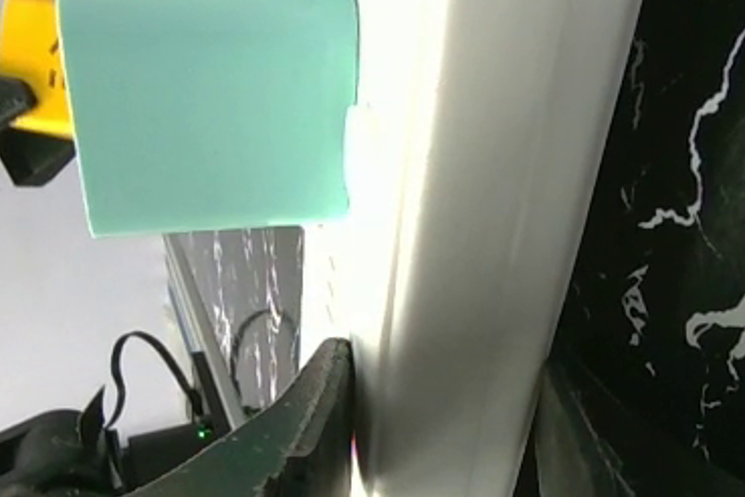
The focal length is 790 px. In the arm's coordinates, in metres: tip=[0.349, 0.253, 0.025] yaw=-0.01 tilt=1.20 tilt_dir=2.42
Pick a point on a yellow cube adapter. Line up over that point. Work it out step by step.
Yellow cube adapter: pixel (29, 29)
Where the gripper would land: (539, 342)
Gap right in the picture: about -0.279 m
Gap up in the picture: about 0.076 m
Picture right, in the arm's axes = (cos(yaw), sin(yaw)) = (cos(-0.01), sin(-0.01)) = (1.000, -0.010)
Picture up, in the arm's axes = (-sin(yaw), cos(yaw)) = (0.010, 1.000)
Move = gap right * picture right + gap up * picture up = -0.279 * (1.000, -0.010) + 0.076 * (0.010, 1.000) = (-0.278, 0.079) m
New position = tip + move = (0.349, 0.253) + (-0.278, 0.079) = (0.071, 0.332) m
Length of the move = sqrt((-0.278)^2 + 0.079^2) = 0.289 m
Lined up already (within 0.02 m)? 0.289 >= 0.02, so no
